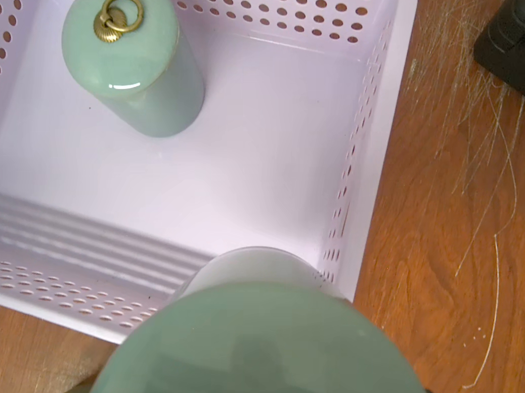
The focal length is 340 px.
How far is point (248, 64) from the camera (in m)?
0.30
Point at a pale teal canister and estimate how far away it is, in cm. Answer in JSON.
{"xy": [139, 71], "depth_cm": 21.3}
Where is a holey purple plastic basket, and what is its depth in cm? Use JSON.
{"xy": [58, 214], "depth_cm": 29.8}
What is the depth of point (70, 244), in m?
0.29
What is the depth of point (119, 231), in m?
0.29
